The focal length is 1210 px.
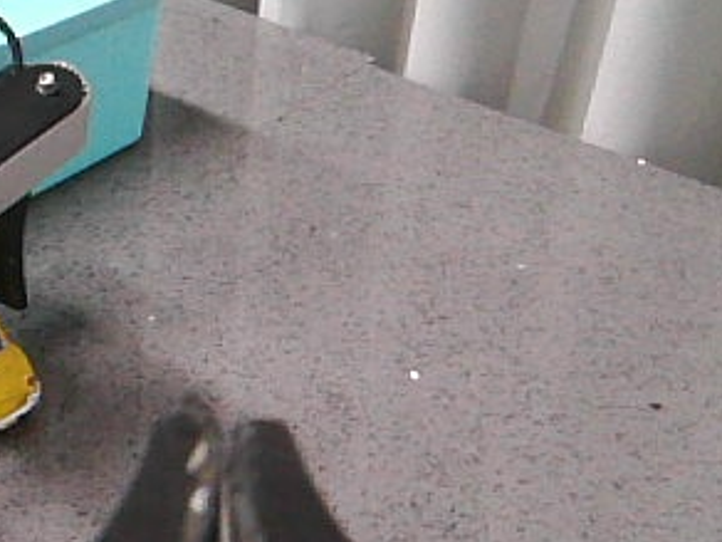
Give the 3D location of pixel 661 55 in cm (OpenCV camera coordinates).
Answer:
(16.3, -11.8, 67.7)

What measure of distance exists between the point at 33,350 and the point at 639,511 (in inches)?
9.94

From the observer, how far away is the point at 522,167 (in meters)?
0.69

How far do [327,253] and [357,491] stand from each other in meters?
0.16

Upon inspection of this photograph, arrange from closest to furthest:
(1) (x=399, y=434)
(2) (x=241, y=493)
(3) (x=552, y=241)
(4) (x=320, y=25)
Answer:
(2) (x=241, y=493)
(1) (x=399, y=434)
(3) (x=552, y=241)
(4) (x=320, y=25)

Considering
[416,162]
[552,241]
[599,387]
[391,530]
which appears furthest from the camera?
[416,162]

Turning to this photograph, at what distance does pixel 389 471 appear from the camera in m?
0.48

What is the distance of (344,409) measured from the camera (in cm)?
51.0

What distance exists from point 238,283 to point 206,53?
0.25m

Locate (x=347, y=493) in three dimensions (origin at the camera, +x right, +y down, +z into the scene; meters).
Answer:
(-0.006, 0.084, 0.471)

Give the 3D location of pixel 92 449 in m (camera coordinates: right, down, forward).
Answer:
(-0.105, 0.070, 0.472)

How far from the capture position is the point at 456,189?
26.22 inches

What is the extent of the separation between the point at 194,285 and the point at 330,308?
6.4 cm

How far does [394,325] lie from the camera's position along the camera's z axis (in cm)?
56.1

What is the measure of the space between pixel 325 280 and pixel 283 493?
0.48 metres

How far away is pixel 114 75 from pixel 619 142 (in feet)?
0.97

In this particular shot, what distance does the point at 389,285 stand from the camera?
586 mm

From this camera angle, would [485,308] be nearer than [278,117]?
Yes

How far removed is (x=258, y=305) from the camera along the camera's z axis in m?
0.56

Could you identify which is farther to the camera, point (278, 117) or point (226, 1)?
point (226, 1)

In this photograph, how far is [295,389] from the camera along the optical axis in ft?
1.69

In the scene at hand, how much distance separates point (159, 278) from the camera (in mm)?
566

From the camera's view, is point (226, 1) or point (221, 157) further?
point (226, 1)
